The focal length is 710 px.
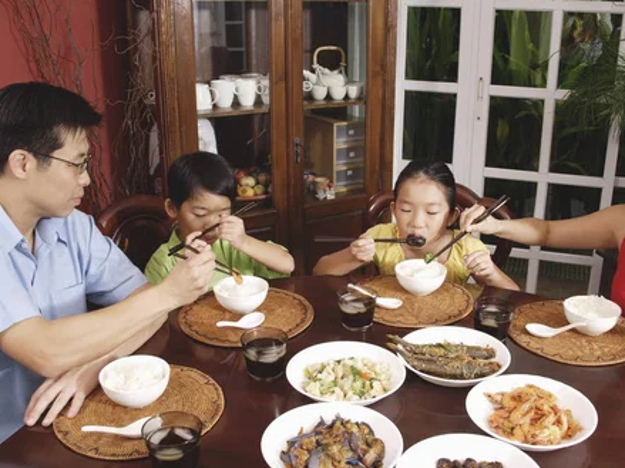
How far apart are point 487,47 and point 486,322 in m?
2.15

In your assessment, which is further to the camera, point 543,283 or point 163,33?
point 543,283

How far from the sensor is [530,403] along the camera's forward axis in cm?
136

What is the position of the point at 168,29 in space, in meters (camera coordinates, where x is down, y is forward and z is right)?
(-0.80, 2.81, -0.56)

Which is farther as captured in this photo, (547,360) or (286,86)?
(286,86)

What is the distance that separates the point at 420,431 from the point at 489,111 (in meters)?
2.56

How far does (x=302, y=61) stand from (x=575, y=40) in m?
1.31

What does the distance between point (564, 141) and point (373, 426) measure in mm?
2633

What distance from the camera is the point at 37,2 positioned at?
2842mm

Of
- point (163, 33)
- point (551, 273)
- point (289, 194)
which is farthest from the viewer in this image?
point (551, 273)

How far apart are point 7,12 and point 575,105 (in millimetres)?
2408

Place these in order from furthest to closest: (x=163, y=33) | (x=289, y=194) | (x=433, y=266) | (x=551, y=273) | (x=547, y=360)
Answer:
(x=551, y=273)
(x=289, y=194)
(x=163, y=33)
(x=433, y=266)
(x=547, y=360)

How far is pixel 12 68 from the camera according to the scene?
2.80m

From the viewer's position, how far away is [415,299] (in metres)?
1.91

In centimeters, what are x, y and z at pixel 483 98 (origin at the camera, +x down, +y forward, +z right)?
(-68, 354, 86)

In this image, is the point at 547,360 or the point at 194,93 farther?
the point at 194,93

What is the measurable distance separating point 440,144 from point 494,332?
86.5 inches

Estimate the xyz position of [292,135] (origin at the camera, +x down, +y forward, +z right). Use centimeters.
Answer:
(-45, 325, -9)

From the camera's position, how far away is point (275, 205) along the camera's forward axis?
10.8ft

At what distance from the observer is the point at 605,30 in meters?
3.25

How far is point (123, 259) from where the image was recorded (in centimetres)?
194

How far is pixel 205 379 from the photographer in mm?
1508

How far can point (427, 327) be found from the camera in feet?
5.56
